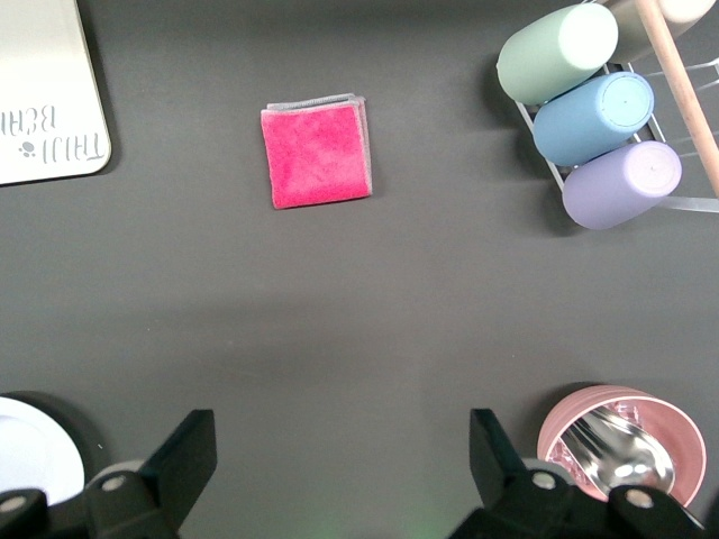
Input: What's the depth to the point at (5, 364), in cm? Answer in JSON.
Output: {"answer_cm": 59.5}
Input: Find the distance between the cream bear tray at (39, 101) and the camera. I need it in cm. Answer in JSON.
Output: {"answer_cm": 51.7}
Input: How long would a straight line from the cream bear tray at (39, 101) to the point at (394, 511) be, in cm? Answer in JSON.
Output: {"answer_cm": 71.8}
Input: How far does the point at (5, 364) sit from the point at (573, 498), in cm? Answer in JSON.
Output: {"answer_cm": 73.9}
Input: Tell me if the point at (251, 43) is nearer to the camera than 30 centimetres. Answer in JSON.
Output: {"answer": false}
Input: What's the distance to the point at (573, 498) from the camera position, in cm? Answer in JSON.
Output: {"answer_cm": 10.1}
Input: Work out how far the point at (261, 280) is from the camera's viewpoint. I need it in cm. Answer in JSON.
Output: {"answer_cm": 56.6}
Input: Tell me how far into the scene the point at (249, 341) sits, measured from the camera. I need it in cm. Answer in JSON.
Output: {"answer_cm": 58.5}
